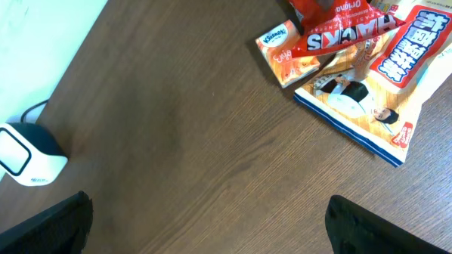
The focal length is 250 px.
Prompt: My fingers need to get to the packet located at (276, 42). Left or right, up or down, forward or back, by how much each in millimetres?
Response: Right by 88 mm, up by 27 mm and forward by 262 mm

